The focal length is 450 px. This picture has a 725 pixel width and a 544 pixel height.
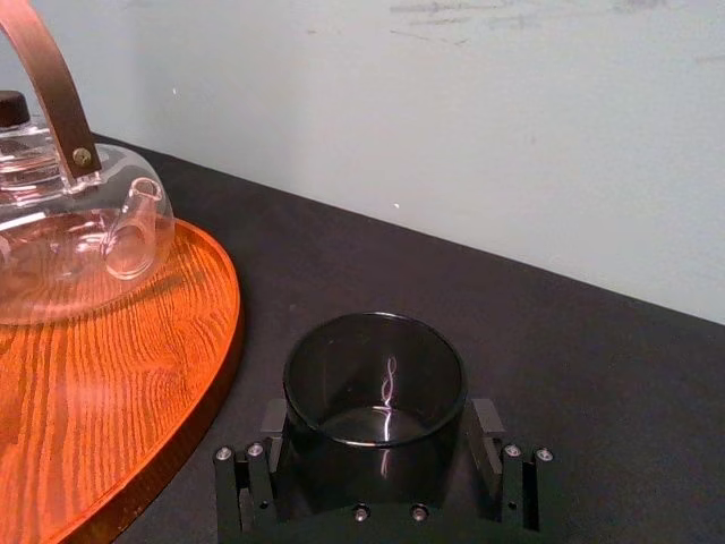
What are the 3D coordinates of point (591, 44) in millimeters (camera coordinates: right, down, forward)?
(131, -135, 255)

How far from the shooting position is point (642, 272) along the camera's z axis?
11.67 inches

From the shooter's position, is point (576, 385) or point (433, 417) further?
point (576, 385)

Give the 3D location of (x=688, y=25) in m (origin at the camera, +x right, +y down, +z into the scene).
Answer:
(0.167, -0.131, 0.228)

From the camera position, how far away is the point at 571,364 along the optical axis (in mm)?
252

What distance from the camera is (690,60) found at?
234mm

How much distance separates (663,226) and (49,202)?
363mm

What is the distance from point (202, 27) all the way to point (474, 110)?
0.936 ft

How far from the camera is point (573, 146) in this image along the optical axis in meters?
0.29

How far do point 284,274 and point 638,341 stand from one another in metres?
0.24

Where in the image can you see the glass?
[374,380]

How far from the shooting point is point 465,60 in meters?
0.30

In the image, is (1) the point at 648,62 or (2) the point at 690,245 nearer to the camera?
(1) the point at 648,62

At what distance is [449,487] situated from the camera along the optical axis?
0.18 m

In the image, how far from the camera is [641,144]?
0.866ft

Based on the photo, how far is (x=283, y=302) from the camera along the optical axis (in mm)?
303

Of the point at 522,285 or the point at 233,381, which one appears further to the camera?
the point at 522,285
